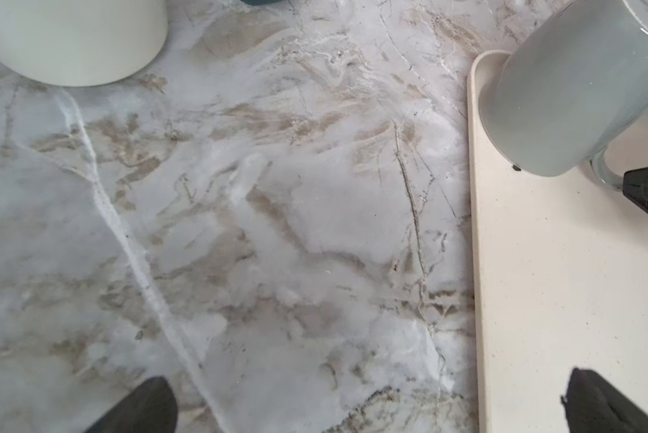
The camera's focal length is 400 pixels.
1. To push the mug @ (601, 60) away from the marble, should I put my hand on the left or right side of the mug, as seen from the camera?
left
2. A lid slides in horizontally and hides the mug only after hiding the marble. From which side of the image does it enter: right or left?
left
